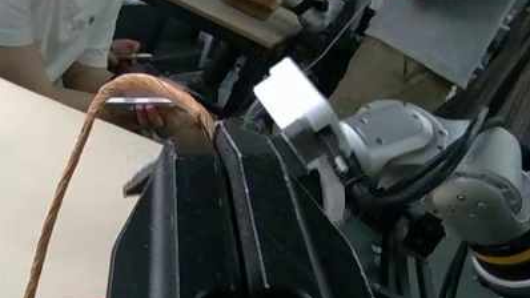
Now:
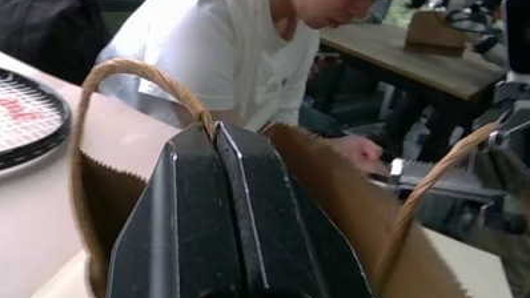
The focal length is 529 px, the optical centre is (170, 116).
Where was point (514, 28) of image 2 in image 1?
moved
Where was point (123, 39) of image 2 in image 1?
out of view
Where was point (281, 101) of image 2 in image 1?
[89, 41]
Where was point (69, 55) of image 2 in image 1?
out of view
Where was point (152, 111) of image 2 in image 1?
out of view
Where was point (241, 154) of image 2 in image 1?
on the gripper
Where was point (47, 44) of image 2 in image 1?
out of view
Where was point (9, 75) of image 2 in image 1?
out of view
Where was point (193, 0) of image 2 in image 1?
out of view
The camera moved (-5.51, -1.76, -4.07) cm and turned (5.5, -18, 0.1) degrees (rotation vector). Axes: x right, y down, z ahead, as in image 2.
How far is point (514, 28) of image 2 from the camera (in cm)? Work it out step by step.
In image 1: it moved, so can't triangulate
Estimated depth ≈ 21.8 cm
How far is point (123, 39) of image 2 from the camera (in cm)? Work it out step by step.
In image 1: out of view, so can't triangulate
Estimated depth ≈ 94.1 cm
